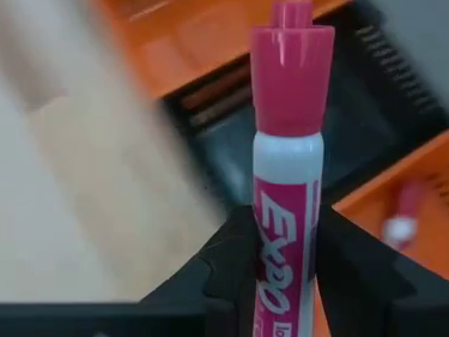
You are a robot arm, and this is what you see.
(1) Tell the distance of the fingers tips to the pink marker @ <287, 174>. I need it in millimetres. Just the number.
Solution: 27
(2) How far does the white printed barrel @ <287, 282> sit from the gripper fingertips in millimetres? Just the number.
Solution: 20
